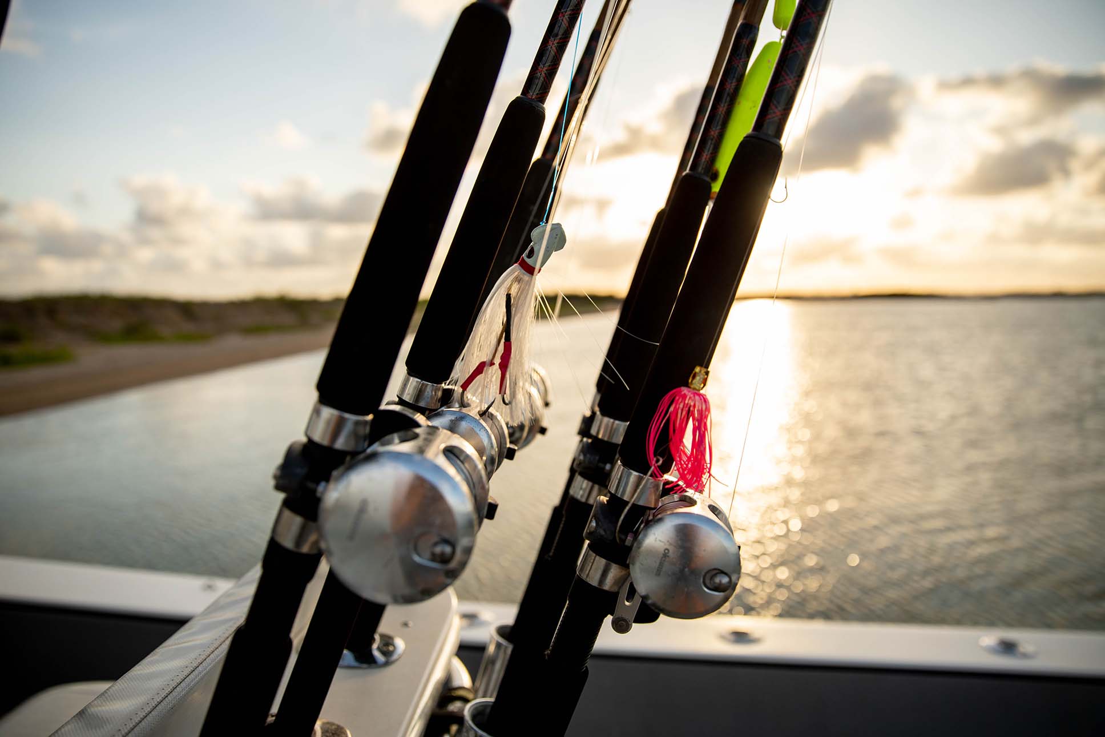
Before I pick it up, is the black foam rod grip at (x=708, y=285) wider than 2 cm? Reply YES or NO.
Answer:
YES
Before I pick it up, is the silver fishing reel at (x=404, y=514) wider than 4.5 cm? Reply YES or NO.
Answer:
YES
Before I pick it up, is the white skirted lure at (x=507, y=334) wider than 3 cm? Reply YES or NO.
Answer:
YES
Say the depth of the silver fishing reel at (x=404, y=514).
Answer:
62.7 cm
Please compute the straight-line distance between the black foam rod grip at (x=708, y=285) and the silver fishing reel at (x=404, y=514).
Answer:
32.4 cm
